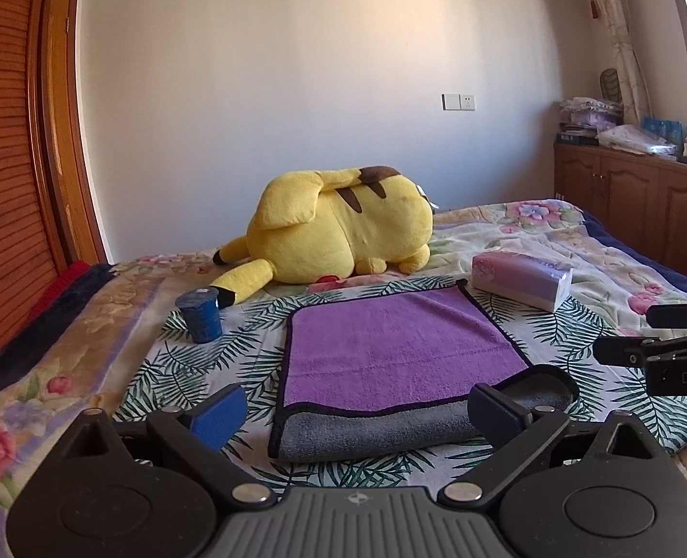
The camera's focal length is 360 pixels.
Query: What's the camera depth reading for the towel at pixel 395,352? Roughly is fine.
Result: 41 cm.
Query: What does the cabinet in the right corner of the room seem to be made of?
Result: Wood
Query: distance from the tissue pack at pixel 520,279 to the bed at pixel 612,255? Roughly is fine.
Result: 42 cm.
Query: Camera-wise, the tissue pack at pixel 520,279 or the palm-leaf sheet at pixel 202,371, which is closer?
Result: The palm-leaf sheet.
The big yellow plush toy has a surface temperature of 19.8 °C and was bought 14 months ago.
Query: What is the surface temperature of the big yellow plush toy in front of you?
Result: The big yellow plush toy's surface temperature is 19.8 °C.
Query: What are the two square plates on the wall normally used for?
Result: Switching and supplying electricity
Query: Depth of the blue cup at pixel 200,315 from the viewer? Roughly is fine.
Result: 46 cm.
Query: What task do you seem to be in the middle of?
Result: I seem to be folding or unfolding a towel on a bed.
